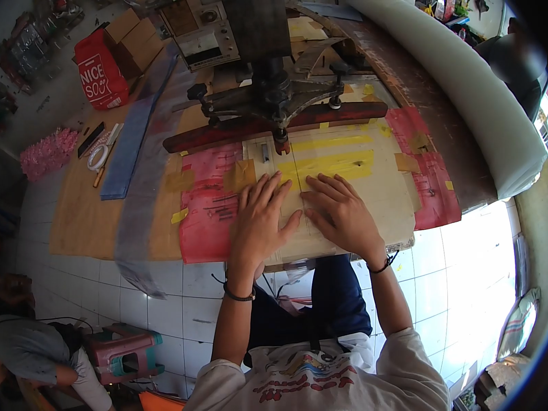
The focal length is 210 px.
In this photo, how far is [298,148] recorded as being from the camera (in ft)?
1.375

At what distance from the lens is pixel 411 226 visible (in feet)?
1.124

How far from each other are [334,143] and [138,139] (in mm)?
506

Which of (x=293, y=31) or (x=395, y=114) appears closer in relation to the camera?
(x=395, y=114)

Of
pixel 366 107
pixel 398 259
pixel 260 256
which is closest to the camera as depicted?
pixel 260 256

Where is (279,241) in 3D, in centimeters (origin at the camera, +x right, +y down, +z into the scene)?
(1.0, 5.7, 33.3)

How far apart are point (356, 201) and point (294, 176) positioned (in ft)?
0.420

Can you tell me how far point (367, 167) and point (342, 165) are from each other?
0.053 m

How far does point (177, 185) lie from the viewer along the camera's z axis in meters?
0.417

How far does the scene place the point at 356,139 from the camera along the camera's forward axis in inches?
16.16

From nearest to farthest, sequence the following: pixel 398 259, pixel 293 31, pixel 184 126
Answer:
pixel 184 126 → pixel 293 31 → pixel 398 259

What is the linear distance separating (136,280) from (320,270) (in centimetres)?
48.8

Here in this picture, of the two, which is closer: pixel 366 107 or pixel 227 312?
pixel 227 312

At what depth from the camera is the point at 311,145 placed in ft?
1.373

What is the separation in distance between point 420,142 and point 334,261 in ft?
1.193

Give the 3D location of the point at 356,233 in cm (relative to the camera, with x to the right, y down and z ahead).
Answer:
(12.8, 4.3, 30.8)

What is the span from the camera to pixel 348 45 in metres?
0.453

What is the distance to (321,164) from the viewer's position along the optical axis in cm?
39.9

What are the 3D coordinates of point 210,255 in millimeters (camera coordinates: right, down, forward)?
(-116, 92, 370)

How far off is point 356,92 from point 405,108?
0.459 feet

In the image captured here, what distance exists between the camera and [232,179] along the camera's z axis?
1.333ft

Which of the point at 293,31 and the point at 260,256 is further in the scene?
the point at 293,31

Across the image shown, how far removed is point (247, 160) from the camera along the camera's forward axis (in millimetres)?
419
